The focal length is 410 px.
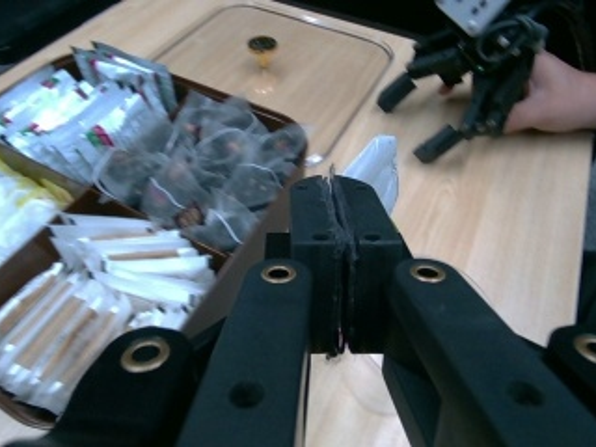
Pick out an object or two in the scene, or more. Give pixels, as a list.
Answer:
- small white paper sachet (373, 166)

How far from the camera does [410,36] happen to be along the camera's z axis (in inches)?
20.25

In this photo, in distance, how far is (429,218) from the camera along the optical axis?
13.54 inches

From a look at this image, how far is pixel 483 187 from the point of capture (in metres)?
0.367

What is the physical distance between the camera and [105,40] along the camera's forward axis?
49.2 cm

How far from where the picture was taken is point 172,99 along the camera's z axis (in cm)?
34.4

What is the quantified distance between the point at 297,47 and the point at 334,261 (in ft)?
1.515

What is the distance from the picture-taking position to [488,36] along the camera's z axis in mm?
316

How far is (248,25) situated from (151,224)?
36.3 centimetres

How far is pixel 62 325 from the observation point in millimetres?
227

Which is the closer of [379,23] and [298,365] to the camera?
[298,365]

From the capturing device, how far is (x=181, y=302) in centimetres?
23.8

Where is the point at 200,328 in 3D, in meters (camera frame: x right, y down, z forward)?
(-0.058, 0.062, 0.240)

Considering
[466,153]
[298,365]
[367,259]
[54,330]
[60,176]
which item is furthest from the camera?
[466,153]

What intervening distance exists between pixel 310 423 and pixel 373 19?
502 millimetres

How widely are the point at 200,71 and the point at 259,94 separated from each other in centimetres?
7.9

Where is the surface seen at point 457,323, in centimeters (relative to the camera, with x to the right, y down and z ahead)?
(2.5, 1.6, 6.4)
